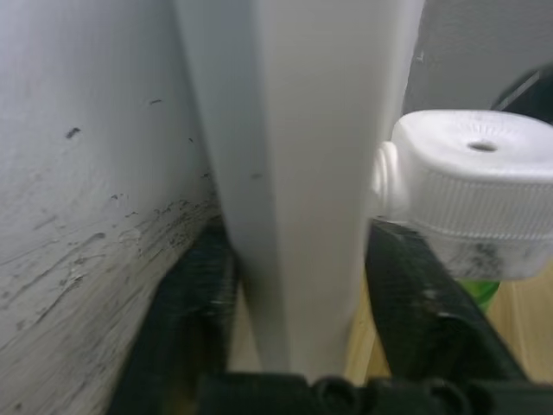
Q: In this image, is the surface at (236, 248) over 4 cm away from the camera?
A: Yes
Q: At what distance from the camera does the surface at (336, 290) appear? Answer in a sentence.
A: The surface at (336, 290) sits about 7.8 cm away.
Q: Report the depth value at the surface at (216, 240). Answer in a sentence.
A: Its depth is about 7.6 cm.
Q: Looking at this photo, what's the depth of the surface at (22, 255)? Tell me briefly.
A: 6.3 cm, roughly.
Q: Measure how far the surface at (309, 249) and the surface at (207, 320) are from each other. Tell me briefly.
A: About 2.3 cm, straight-line.
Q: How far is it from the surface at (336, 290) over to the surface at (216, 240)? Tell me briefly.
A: ~2.9 cm
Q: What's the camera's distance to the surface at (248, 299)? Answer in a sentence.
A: I'd estimate 8.1 cm.
